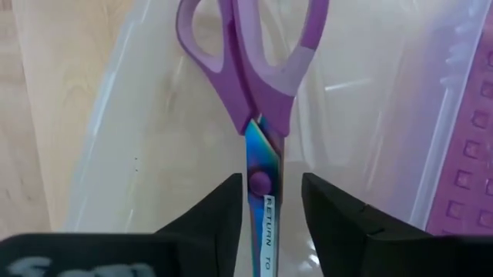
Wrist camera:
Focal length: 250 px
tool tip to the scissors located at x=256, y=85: 43 mm
